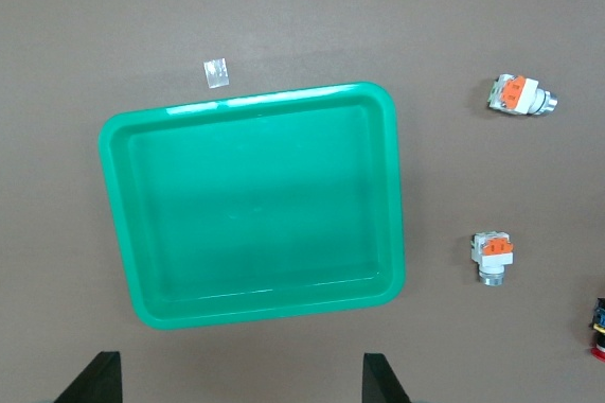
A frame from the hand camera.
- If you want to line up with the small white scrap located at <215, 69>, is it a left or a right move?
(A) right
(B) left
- (B)
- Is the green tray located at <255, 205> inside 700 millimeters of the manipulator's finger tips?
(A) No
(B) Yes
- (B)
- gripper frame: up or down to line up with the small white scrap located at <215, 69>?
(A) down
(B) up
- (B)
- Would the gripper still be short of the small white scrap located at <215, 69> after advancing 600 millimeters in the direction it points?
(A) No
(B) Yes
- (A)
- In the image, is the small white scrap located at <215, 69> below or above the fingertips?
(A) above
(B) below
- (A)
